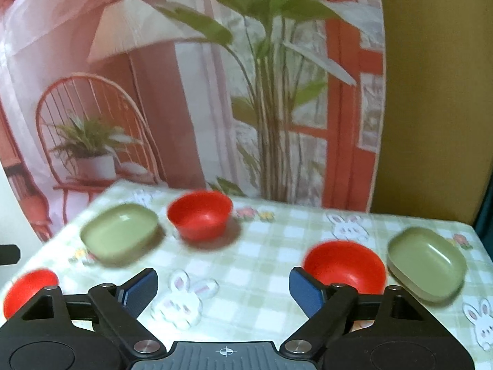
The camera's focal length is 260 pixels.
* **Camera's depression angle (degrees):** 29
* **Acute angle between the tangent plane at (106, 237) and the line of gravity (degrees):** 87
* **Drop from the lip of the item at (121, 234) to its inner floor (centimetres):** 2.4
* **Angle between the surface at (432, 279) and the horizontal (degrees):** 1
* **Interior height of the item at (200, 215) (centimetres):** 4.7
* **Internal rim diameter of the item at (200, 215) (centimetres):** 10.7
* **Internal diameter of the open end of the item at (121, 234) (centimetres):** 14.5
